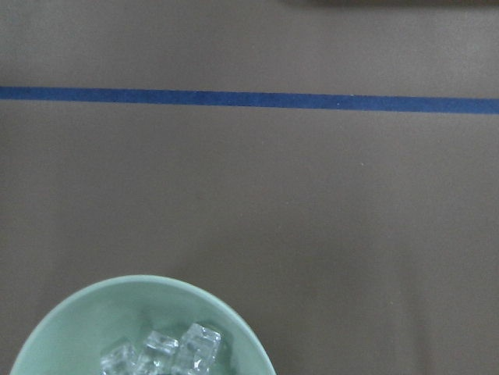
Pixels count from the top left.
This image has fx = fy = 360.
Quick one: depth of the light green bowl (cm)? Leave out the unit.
19.1
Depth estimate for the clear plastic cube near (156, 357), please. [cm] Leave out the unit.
20.6
